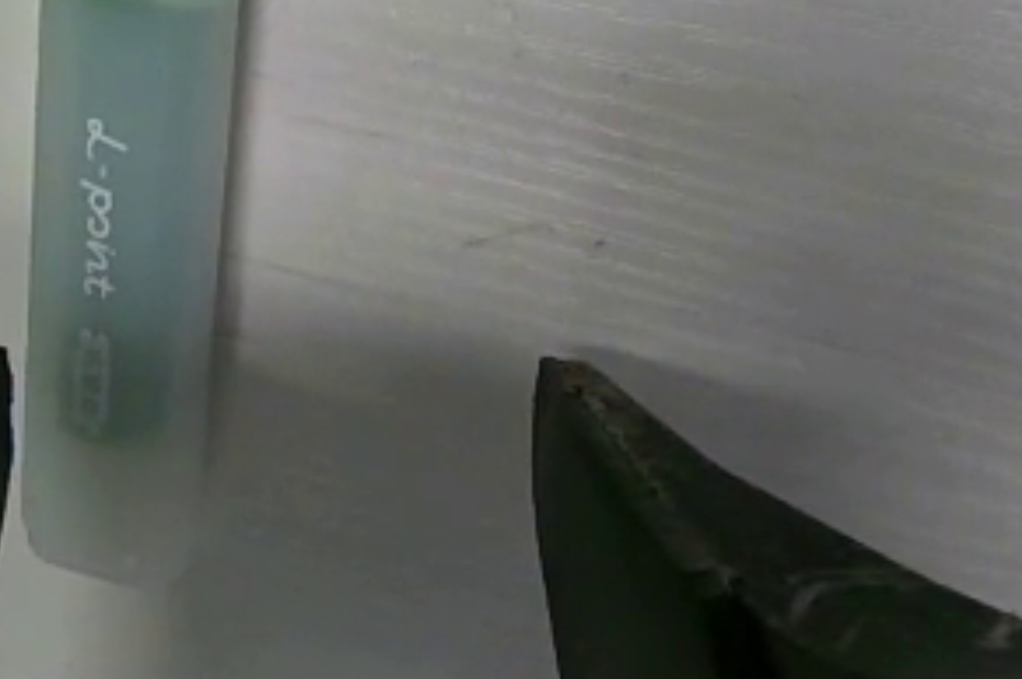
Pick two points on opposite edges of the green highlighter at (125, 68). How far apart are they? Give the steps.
Real size ≈ 2.2 cm
Endpoints: (39, 62), (231, 76)
Size in the image = √((231 − 39)² + (76 − 62)²) = 193 px
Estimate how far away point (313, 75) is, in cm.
16.0
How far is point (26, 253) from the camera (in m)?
0.179
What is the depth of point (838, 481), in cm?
14.8
